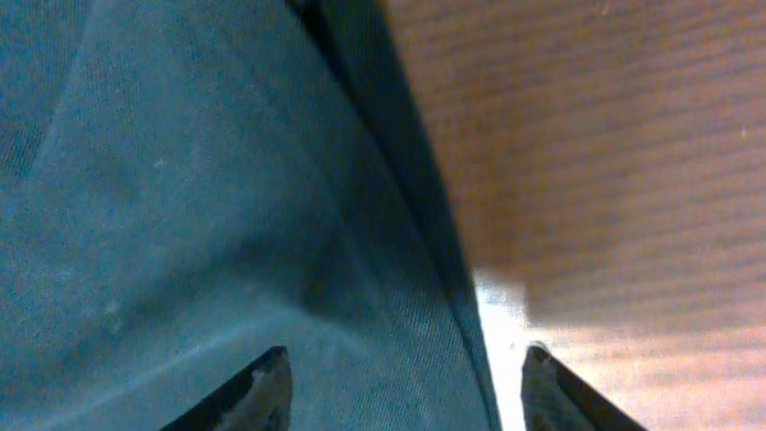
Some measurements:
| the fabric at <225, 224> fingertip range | 6.1 cm |
